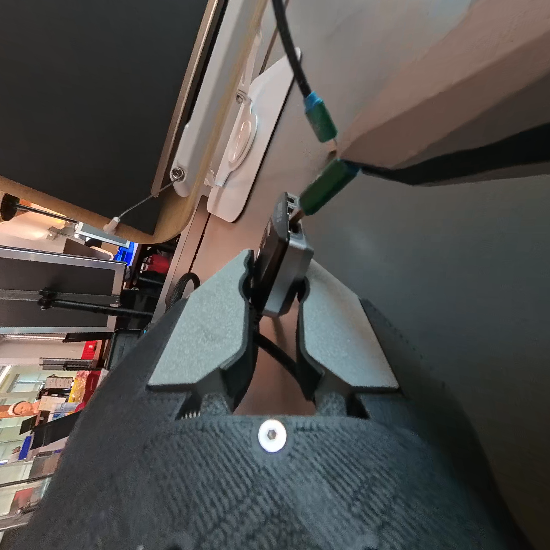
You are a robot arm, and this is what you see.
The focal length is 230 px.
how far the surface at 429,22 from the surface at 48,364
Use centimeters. roughly 250.9 centimeters
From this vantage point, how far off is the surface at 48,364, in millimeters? roughly 1712 millimeters
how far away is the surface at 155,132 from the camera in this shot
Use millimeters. roughly 204 millimeters
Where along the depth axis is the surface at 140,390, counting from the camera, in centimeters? roughly 6.2 centimeters
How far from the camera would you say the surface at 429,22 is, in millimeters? roughly 145 millimeters
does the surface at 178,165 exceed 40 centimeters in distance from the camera no
